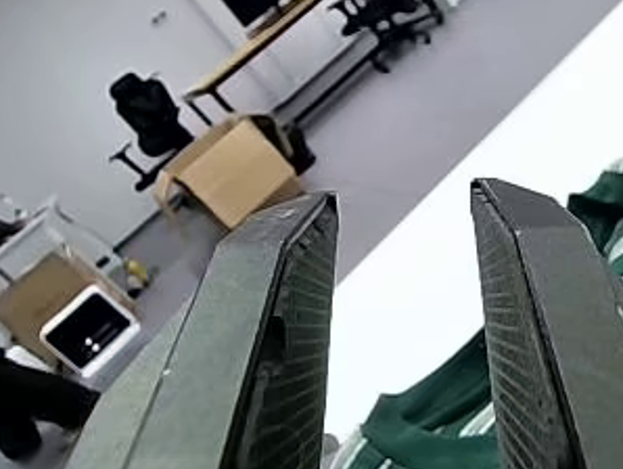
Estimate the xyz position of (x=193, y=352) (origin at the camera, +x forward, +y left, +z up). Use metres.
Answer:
(0.066, 0.012, -0.012)

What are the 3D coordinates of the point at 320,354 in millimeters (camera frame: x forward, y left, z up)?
(88, -1, -16)

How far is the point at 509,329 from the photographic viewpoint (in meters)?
0.076

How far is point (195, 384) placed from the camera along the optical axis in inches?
2.49

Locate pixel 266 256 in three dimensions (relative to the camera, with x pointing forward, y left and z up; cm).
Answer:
(7.7, 0.5, -0.3)

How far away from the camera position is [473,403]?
12.58 inches

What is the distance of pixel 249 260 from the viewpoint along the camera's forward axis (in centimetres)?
7.6

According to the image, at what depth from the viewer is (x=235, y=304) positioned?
7.1 centimetres

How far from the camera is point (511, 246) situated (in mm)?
75

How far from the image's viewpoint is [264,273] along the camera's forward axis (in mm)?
74

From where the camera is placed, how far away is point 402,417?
0.332 meters

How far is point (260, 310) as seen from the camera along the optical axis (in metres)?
0.070
